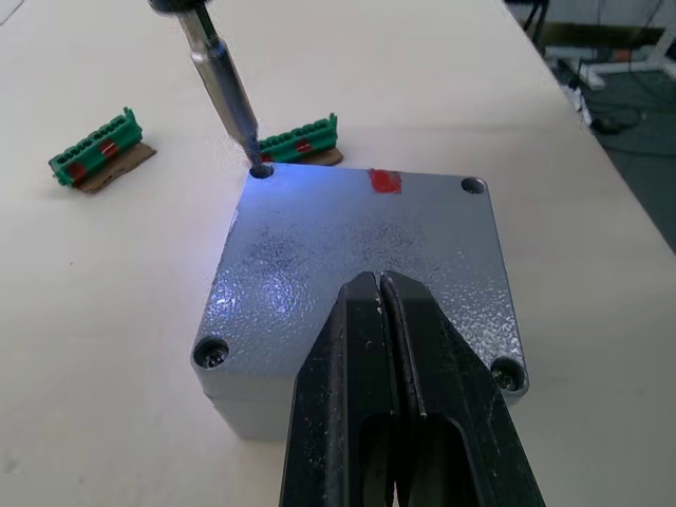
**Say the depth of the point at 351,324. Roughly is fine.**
The depth is 0.08 m.

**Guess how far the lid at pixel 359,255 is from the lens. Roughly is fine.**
Roughly 0.11 m.

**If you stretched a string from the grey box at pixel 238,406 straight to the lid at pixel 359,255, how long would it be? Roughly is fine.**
I'd say 0.05 m.

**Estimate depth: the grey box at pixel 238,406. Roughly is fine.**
About 0.11 m.

